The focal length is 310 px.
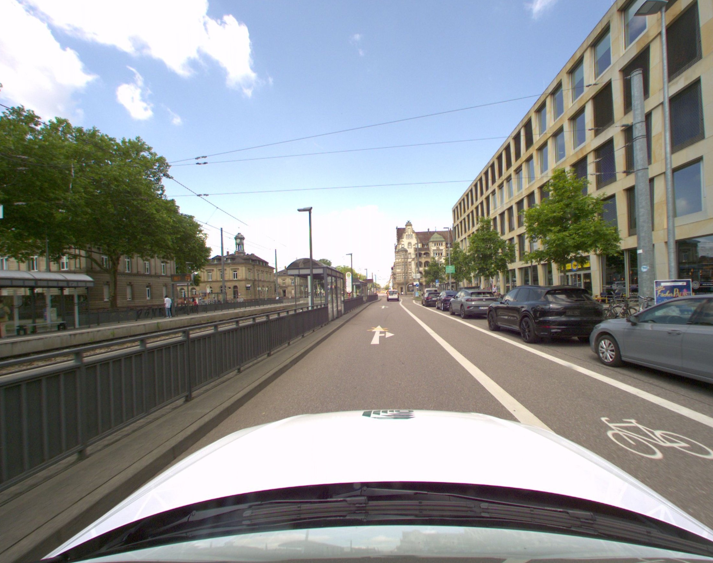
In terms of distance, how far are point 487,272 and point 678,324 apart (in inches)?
920

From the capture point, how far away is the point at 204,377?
4.64m

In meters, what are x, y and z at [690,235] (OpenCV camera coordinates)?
(16.62, -2.25, 14.16)

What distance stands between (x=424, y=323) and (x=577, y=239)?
7675mm

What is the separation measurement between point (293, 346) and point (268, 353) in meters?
1.33

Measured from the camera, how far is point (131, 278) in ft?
155

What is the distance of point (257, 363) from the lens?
21.3ft

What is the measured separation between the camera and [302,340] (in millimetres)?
9359

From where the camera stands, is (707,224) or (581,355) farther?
(707,224)

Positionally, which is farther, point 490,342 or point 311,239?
point 311,239

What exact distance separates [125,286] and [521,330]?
51998mm

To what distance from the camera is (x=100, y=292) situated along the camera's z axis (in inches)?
1663

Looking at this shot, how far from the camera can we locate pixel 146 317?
24.4 meters

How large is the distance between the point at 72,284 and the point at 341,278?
1375 cm

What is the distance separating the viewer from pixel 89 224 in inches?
1104

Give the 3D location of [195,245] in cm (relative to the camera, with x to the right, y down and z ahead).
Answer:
(-1807, -396, 3754)

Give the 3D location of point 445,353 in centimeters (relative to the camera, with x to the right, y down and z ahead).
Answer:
(215, 171, 727)

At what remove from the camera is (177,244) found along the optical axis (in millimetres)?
33772

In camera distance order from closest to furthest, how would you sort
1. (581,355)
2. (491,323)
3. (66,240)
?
(581,355) → (491,323) → (66,240)

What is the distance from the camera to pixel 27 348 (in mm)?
12669

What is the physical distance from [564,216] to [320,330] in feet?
40.3

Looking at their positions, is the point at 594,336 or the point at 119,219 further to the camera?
the point at 119,219

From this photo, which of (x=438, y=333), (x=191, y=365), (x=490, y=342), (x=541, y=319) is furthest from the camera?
(x=438, y=333)
